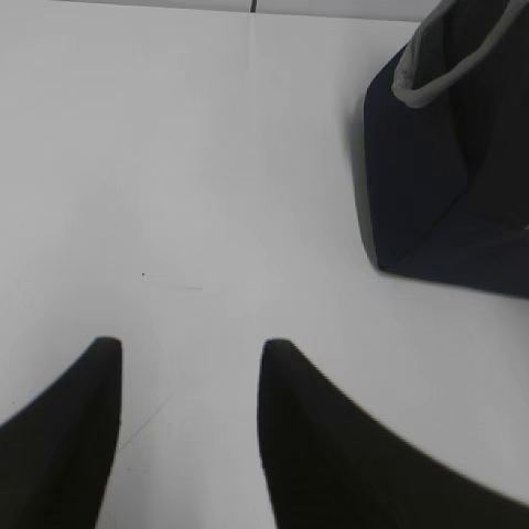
Input: Estimate how far from the lens the lunch bag located at column 450, row 165 is.
Output: 369 mm, roughly.
Input: Is the gripper currently to the right of the lunch bag located at column 450, row 165, so that it must move left? Answer yes or no.
Output: no
